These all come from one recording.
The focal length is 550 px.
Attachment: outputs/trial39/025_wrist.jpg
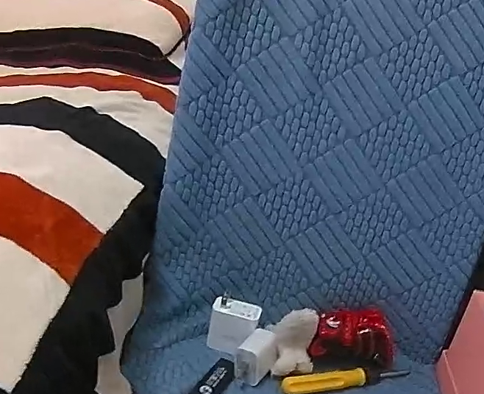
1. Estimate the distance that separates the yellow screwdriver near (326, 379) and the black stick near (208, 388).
12 centimeters
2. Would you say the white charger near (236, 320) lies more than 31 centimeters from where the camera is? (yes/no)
yes
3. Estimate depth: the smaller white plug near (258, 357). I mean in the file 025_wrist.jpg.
54 centimeters
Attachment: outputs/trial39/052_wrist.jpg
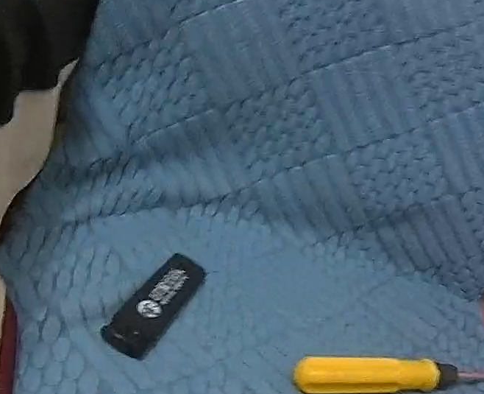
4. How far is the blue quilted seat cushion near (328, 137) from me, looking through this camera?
38 centimeters
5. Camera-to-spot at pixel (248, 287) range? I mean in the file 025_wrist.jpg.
62 centimeters
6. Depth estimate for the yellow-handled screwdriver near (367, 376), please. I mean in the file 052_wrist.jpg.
29 centimeters
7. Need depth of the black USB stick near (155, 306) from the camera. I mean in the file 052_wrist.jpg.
29 centimeters
